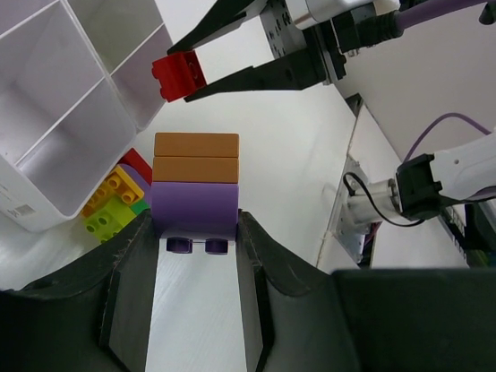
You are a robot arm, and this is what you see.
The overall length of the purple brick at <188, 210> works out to 3.1 cm.
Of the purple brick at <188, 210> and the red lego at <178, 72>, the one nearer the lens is the purple brick.
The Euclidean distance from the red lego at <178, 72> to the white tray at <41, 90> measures 11.5 cm.
